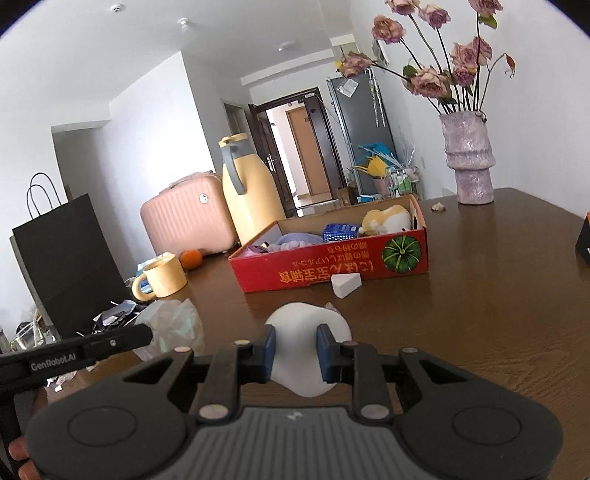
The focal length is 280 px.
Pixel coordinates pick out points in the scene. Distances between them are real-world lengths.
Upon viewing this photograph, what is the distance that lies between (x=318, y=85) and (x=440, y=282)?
4.923m

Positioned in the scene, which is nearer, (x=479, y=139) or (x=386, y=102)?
(x=479, y=139)

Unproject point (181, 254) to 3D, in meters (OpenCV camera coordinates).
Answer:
(-0.331, -0.030, 0.750)

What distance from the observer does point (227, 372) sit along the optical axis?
0.081m

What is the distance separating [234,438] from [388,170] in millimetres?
2605

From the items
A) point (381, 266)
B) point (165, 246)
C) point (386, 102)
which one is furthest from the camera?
point (386, 102)

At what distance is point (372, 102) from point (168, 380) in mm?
3342

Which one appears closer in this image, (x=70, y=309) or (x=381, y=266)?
(x=381, y=266)

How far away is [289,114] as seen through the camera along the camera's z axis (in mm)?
4671

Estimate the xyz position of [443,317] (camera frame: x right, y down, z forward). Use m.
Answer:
(0.169, 0.060, 0.280)

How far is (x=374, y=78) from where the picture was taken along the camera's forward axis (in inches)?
98.46

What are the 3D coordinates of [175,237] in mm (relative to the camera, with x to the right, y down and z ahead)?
(-374, -87, 797)

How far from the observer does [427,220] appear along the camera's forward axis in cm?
57.8

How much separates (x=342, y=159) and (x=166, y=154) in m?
2.977

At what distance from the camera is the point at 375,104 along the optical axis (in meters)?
2.666

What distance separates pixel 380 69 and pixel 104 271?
2789 millimetres

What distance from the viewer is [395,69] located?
5.216ft

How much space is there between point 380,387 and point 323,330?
0.205ft

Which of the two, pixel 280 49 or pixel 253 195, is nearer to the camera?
pixel 253 195

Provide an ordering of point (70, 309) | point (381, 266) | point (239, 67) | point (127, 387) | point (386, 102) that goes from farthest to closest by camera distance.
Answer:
point (239, 67) → point (386, 102) → point (70, 309) → point (381, 266) → point (127, 387)

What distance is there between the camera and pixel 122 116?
2717 mm

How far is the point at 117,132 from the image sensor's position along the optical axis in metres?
2.817

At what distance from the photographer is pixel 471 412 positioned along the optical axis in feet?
0.173
